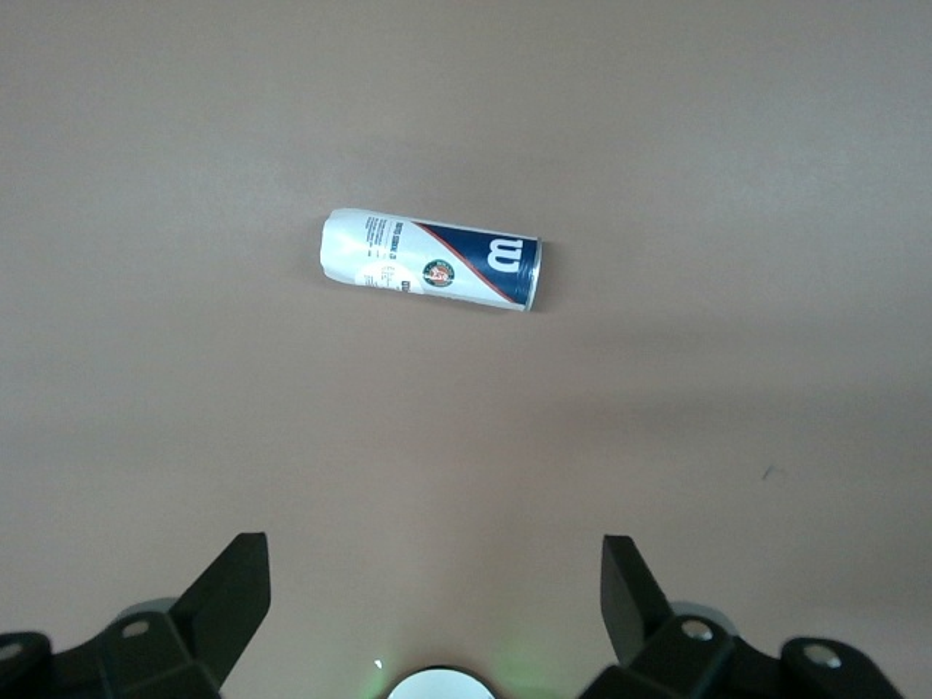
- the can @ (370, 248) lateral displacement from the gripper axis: 9 cm to the left
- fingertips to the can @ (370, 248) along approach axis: 38 cm
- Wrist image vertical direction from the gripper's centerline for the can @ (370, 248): Up
